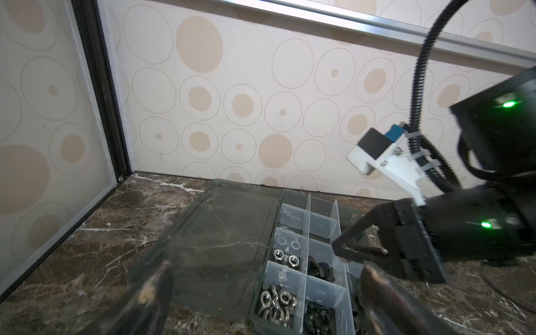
In the pointing direction, the distance still to close between the jaws and the silver nut at (293, 258) is 195 mm.
The straight-line distance between the gripper tips and the grey organizer box at (306, 227) is 332 mm.
Measured at the fingertips, my distance to the lid at (215, 244) is 317 mm.
